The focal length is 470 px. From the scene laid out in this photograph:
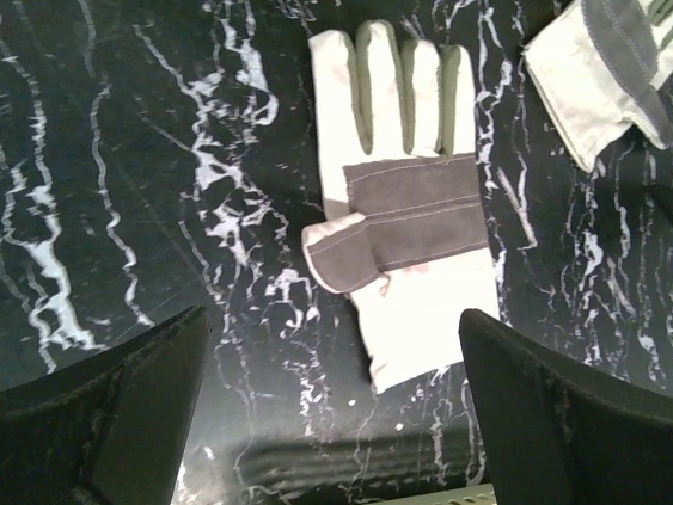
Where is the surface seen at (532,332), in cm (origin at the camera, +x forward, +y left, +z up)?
(41.8, -17.6, -7.2)

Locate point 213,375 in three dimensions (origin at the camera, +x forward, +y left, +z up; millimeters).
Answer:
(287, 76, -76)

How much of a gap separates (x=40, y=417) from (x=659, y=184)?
0.577m

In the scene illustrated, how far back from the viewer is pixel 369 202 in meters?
0.325

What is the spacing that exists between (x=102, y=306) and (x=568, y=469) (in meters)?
0.246

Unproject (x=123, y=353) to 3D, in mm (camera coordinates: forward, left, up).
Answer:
(101, 46, -22)

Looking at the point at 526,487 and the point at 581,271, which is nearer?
the point at 526,487

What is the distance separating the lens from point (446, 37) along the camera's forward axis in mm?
360

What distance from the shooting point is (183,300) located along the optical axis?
277 mm

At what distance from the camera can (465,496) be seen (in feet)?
1.200

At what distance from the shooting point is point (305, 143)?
1.016 feet

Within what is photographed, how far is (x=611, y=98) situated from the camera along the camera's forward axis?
0.439m

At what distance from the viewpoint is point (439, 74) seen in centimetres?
34.1

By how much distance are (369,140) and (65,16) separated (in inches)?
7.38

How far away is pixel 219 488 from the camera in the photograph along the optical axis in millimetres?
292

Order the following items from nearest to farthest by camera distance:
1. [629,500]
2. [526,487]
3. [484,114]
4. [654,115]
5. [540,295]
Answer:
1. [629,500]
2. [526,487]
3. [484,114]
4. [540,295]
5. [654,115]

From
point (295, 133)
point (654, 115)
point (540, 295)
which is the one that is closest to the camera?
point (295, 133)

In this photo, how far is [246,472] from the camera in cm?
30.0

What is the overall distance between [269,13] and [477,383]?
262mm

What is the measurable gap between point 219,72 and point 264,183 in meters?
0.071

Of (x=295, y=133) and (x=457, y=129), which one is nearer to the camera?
(x=295, y=133)

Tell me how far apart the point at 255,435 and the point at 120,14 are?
0.262 metres

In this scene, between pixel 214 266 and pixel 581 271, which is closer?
pixel 214 266
